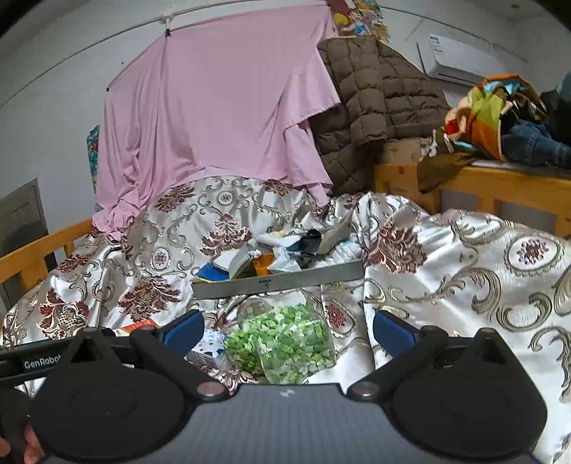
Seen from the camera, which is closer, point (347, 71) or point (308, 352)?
point (308, 352)

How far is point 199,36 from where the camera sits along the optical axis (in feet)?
3.321

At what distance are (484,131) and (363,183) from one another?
1.710 feet

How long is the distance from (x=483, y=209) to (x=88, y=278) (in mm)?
841

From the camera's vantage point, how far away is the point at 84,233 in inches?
32.03

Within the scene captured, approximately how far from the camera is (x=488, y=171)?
1.249ft

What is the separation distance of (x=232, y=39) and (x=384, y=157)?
3.368 feet

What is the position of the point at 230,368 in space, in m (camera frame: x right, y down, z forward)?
(-0.078, 0.158, 0.317)

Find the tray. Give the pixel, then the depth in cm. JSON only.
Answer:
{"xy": [278, 281], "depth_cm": 49.1}

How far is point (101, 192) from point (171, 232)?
74.0 centimetres

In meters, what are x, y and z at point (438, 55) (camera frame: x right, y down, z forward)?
(0.895, -1.158, 1.085)

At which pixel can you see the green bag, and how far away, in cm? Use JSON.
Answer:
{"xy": [283, 344], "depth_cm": 29.8}

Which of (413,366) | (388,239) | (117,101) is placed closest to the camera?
(413,366)

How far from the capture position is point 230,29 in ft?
3.355

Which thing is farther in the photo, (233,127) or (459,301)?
(233,127)

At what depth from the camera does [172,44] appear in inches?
39.38

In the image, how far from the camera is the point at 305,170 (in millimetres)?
918

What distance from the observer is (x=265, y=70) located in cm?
109.6

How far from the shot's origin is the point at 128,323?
43.1 centimetres
